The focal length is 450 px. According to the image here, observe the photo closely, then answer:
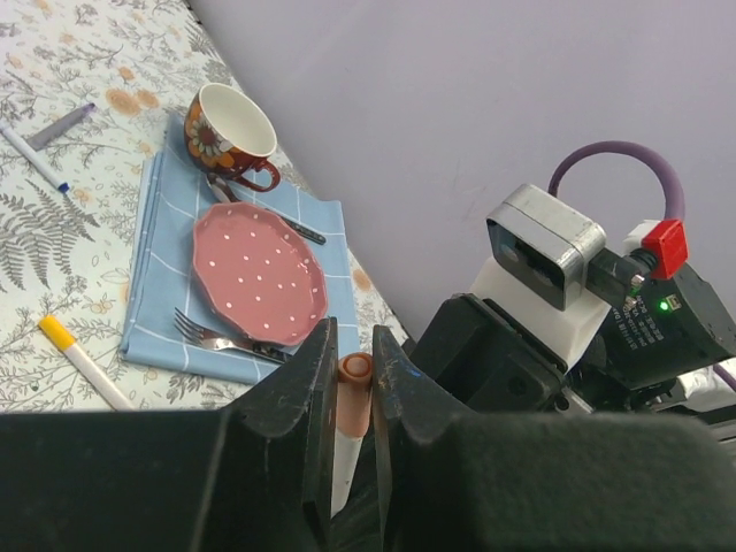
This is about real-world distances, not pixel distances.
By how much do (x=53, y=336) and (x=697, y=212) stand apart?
71.9 cm

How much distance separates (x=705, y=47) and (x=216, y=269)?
61.5 cm

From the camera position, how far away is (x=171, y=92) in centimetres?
61.4

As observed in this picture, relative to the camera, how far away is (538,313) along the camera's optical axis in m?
0.201

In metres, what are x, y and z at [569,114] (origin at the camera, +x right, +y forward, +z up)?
(0.281, 0.595, 0.221)

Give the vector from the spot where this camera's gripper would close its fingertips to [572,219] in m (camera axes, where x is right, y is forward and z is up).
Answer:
(0.083, 0.021, 0.041)

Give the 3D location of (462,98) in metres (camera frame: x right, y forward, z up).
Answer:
(0.150, 0.649, 0.263)

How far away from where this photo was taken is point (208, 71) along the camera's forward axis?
27.57 inches

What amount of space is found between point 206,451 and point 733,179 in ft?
2.297

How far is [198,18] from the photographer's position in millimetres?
799

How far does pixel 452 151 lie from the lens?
2.226ft

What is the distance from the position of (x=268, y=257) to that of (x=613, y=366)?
0.432 m

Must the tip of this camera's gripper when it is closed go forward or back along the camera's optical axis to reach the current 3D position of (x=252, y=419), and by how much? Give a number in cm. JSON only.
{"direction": "back", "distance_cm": 7.7}

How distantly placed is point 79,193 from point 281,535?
48.1 centimetres

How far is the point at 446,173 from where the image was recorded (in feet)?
2.270

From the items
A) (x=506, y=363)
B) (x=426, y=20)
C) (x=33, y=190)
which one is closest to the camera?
(x=506, y=363)

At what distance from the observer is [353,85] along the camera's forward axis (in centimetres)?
71.4

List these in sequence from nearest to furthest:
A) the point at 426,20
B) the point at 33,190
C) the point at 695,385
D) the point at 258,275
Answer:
the point at 695,385 → the point at 33,190 → the point at 258,275 → the point at 426,20

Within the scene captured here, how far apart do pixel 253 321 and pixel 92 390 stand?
0.181m

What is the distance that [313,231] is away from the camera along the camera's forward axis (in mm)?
682

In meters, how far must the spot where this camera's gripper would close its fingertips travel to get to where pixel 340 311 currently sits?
0.486

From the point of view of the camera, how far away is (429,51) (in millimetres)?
649

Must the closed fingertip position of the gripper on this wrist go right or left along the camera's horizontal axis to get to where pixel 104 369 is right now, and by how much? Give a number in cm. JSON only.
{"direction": "left", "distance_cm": 21.6}

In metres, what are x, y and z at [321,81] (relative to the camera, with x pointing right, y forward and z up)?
(-0.061, 0.735, 0.326)

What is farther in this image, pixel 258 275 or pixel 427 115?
pixel 427 115

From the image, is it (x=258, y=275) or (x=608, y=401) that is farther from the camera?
(x=258, y=275)

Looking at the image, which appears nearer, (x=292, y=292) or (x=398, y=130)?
(x=292, y=292)
